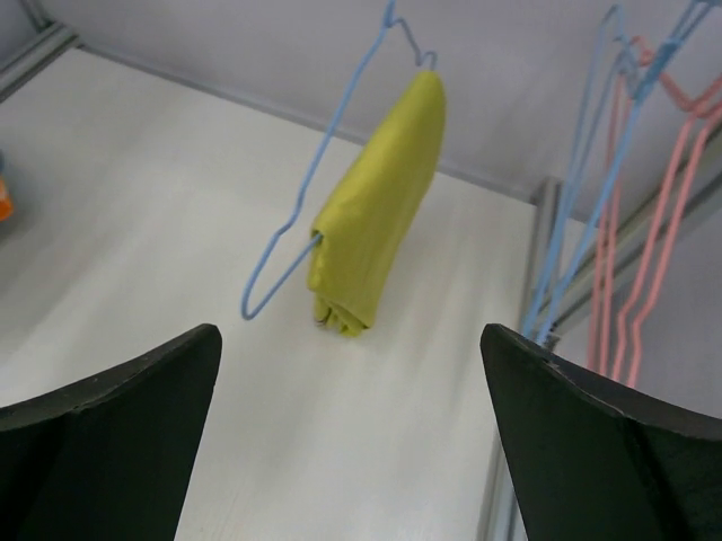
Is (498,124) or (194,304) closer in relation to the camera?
(194,304)

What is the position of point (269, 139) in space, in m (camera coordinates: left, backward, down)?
(0.167, -0.804, -0.246)

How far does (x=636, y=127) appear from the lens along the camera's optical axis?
0.630m

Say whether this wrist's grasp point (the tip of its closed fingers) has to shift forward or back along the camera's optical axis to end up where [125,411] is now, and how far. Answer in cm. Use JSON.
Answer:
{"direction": "back", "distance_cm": 6.1}

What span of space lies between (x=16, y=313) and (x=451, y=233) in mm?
653

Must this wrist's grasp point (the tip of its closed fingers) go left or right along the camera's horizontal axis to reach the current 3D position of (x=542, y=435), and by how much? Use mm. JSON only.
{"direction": "right", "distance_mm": 46}

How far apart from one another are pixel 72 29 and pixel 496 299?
983mm

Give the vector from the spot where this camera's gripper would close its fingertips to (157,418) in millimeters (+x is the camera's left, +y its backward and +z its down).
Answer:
(44, 47, 13)

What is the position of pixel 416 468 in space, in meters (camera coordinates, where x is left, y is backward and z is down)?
(-0.070, -0.550, 0.243)

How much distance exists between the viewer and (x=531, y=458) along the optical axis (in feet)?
0.357

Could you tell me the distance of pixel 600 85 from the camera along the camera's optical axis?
0.600 m

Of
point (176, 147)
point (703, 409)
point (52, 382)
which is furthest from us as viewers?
point (176, 147)

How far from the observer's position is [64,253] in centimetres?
65.9

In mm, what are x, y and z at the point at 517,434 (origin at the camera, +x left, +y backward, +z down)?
(-42, -119, 43)

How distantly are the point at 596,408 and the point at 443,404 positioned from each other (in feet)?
1.762

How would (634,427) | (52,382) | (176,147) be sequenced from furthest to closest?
1. (176,147)
2. (52,382)
3. (634,427)

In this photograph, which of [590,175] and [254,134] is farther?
[254,134]

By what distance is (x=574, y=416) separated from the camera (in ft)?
0.289

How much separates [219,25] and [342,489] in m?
0.754

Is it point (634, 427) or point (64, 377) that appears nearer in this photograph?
point (634, 427)

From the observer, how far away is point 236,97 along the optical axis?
0.852 metres

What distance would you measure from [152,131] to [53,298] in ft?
1.129

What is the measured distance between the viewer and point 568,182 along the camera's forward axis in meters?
0.745

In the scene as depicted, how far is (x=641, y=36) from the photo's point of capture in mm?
535

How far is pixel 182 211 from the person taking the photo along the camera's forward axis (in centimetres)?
71.2

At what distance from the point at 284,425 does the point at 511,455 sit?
0.482 m

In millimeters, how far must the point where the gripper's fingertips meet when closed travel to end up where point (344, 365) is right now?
470
